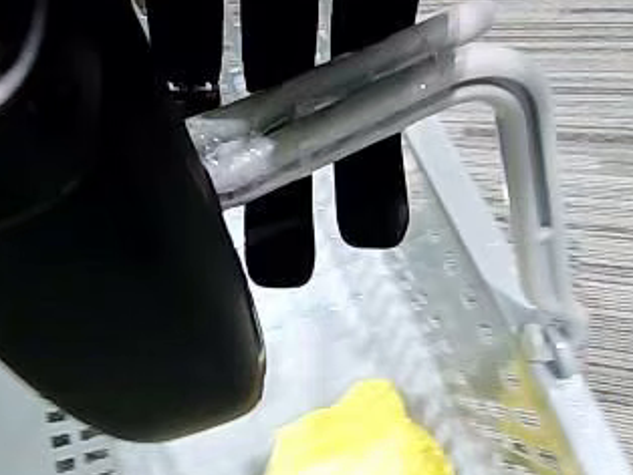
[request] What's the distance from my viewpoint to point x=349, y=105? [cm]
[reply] Its depth is about 10.7 cm.
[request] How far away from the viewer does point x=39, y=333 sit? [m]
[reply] Its depth is about 0.076 m.
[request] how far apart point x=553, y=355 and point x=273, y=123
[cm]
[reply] About 13.1 cm, straight-line.
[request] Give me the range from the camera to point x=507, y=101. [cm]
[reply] Close to 12.4 cm.
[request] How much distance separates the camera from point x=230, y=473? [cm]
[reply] 38.9 cm from the camera.
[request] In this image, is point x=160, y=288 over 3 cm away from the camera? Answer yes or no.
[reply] yes
